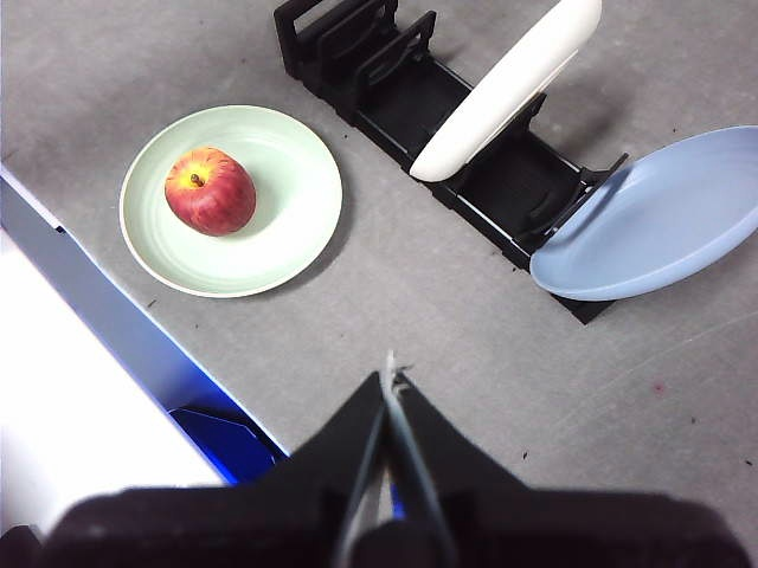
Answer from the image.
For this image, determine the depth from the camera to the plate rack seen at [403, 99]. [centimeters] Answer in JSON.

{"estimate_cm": 55.6}

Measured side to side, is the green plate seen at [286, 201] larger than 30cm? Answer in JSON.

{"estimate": false}

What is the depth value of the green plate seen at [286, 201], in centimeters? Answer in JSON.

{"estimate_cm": 51.5}

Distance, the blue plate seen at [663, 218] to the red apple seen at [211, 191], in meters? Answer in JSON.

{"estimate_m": 0.369}

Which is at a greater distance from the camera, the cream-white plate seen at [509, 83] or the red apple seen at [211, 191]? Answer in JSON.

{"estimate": "red apple"}

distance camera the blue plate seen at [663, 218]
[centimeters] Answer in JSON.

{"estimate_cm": 43.1}

